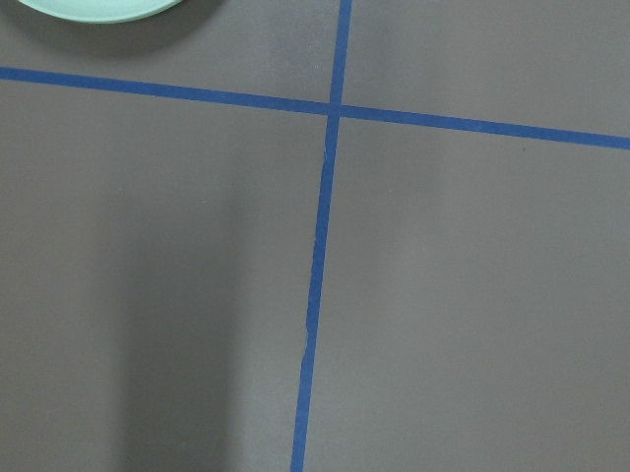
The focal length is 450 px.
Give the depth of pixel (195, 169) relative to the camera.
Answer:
14.8in, roughly.
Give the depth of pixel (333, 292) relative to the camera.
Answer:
14.8in, roughly.
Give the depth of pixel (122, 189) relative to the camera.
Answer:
14.6in, roughly.
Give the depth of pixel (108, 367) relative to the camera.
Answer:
14.3in, roughly.
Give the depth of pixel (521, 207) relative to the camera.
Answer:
15.2in, roughly.
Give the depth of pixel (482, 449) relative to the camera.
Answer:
14.7in, roughly.
